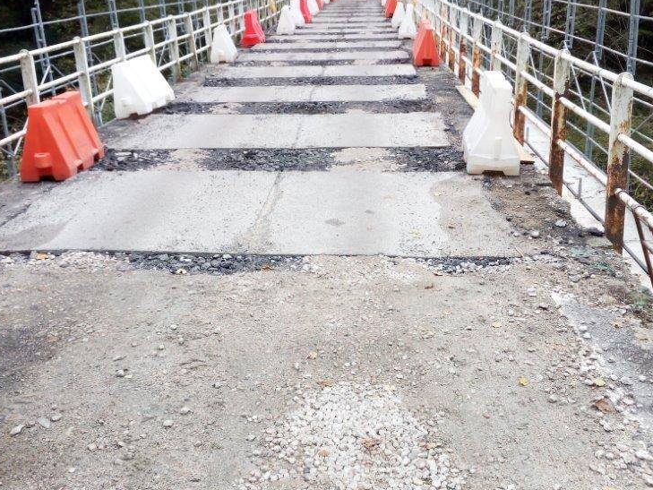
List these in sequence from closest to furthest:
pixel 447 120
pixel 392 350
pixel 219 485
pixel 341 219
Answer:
1. pixel 219 485
2. pixel 392 350
3. pixel 341 219
4. pixel 447 120

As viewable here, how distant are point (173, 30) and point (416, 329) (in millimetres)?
10831

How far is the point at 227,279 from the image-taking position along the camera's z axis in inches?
199

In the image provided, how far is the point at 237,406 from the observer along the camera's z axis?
362cm

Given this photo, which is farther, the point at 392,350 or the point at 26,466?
the point at 392,350

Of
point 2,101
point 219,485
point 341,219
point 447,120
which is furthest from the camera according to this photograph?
point 447,120

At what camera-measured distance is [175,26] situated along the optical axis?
13782 mm

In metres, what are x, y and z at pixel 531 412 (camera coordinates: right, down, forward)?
(0.94, 0.77, 3.49)

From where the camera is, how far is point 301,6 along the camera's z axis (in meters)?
28.5

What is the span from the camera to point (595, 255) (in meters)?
5.18

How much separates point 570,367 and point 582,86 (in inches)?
862

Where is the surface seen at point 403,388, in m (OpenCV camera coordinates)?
(0.38, 0.70, 3.73)

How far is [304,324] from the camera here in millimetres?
4393

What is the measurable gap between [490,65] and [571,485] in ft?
23.5

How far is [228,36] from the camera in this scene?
55.4ft

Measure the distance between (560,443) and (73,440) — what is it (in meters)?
2.12

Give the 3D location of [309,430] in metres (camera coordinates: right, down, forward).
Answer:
(-0.08, 0.83, 3.43)

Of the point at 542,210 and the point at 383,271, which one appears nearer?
the point at 383,271

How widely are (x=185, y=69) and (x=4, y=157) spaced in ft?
15.3

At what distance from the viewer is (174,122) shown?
10174 millimetres

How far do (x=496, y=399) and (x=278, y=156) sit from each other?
5.16 m

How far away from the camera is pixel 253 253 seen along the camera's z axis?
549 centimetres

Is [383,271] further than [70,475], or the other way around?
[383,271]
